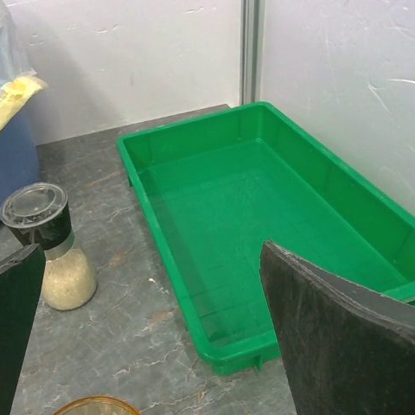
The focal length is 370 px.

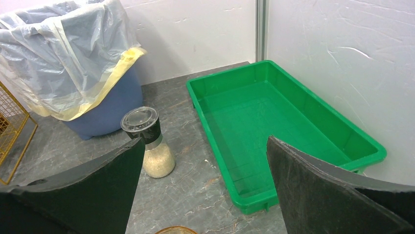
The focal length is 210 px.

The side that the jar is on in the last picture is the left.
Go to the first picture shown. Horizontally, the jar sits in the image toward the left.
